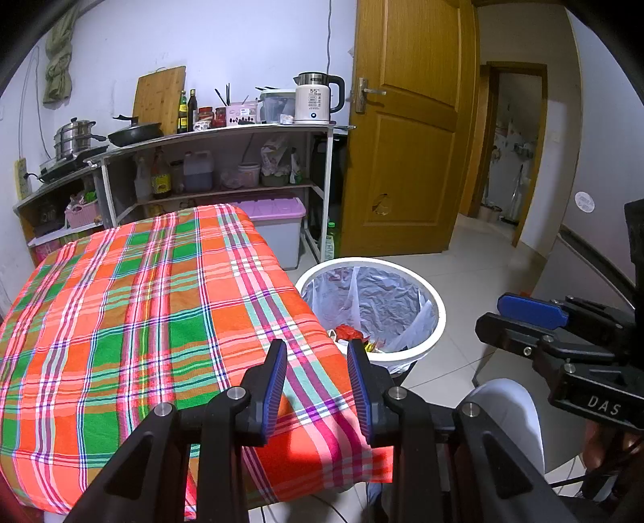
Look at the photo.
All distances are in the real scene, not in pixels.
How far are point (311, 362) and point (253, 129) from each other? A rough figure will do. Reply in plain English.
About 942mm, straight-line.

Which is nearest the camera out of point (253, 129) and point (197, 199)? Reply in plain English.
Should be point (253, 129).

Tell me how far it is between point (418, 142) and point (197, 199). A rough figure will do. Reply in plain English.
Around 1216mm.

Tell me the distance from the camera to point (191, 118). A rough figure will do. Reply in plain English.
It's 961mm away.

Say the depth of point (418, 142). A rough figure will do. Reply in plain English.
That's 1079mm.

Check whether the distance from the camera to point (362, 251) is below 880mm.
No

